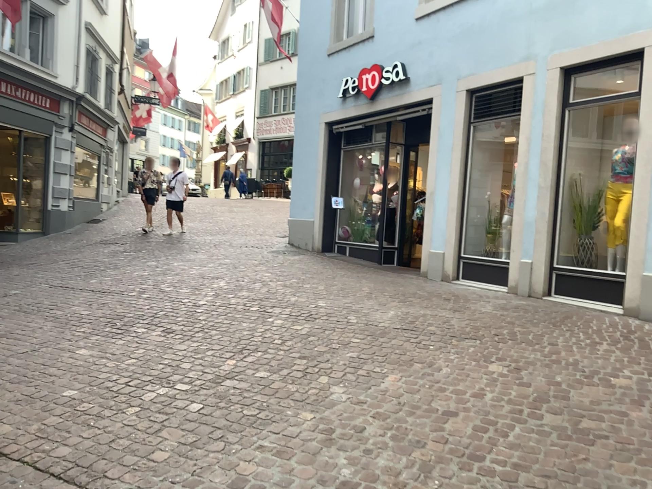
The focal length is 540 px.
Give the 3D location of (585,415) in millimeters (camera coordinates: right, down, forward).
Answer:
(1496, 962, 3074)

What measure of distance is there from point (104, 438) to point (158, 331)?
199 centimetres

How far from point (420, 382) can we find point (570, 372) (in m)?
1.05

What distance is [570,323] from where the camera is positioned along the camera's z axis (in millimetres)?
4922

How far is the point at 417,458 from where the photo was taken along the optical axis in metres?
2.63

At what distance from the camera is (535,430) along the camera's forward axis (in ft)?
9.52

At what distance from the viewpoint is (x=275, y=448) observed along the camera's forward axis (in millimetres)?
2752

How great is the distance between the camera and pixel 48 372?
154 inches

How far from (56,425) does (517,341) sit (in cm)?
337

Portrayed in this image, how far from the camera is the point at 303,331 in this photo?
4.77 m

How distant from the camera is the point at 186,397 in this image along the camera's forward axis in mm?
3432

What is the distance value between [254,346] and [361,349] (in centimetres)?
86

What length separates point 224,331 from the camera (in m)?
4.81

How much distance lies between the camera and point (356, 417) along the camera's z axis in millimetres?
3084

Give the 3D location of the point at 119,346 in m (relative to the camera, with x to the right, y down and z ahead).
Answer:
(-1.65, 0.83, 4.47)

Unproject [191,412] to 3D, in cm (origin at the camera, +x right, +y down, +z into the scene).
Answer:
(-76, 99, 320)
